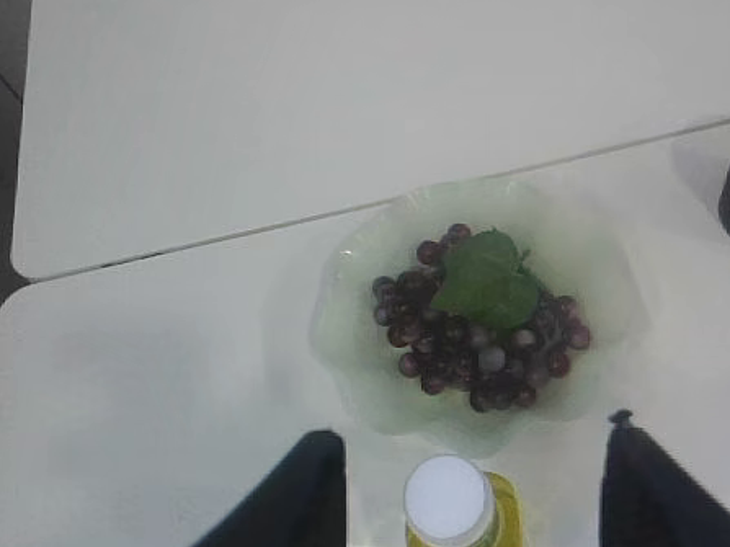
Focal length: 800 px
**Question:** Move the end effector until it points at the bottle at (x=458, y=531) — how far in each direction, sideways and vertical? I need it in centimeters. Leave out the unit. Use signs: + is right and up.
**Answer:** [-0.3, -15.9]

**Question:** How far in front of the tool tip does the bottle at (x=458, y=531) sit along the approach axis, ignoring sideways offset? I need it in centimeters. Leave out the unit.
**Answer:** 19.0

